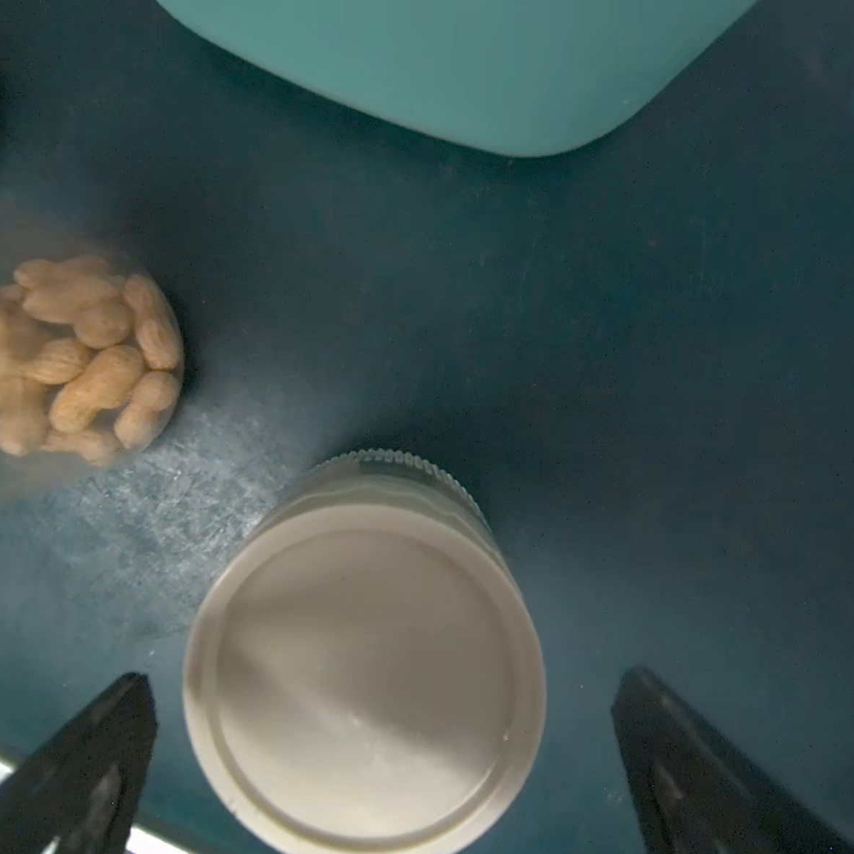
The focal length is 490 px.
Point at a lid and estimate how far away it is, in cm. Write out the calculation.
Pixel: (366, 699)
Endpoints: (185, 685), (543, 685)
Span in pixels = 543 - 185 = 358 px
True span ≈ 7.6 cm
Depth = focal length * true span / span in pixels = 490 * 7.6 / 358 = 10.4 cm
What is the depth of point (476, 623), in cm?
10.3
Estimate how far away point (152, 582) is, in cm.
18.7
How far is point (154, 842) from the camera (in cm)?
19.3
